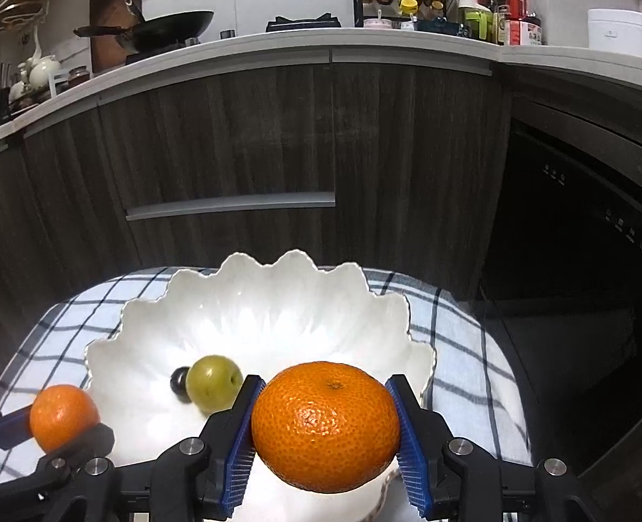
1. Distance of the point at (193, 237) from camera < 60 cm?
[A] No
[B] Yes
A
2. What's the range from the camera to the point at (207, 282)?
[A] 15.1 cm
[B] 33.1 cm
B
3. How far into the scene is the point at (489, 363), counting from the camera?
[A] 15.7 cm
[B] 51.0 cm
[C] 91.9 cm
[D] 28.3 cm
D
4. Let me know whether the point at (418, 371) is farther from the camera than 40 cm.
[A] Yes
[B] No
B
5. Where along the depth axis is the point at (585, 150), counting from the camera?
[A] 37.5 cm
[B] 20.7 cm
A
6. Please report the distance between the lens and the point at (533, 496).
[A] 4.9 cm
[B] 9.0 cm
A
